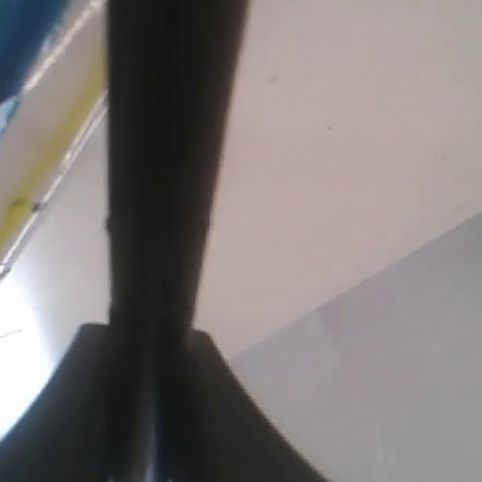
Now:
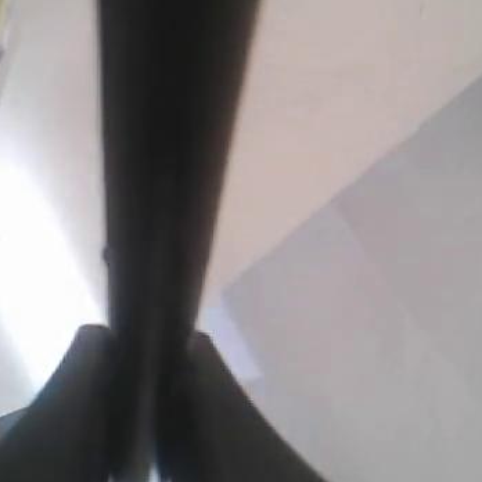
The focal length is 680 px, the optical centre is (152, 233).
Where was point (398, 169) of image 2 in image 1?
[382, 292]
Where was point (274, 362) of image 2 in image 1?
hidden
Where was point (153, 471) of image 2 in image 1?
moved
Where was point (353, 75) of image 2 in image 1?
[363, 218]
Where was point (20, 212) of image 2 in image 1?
[16, 325]
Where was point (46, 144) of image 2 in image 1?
[58, 269]
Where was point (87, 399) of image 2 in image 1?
on the gripper
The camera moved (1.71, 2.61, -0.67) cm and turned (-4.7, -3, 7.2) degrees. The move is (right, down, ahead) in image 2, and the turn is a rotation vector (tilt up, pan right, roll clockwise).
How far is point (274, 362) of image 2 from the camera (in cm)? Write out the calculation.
Same point in image 1: hidden, so can't triangulate
Depth ≈ 63.0 cm
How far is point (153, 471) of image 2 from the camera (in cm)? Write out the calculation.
Same point in image 1: it moved, so can't triangulate
Depth ≈ 12.1 cm
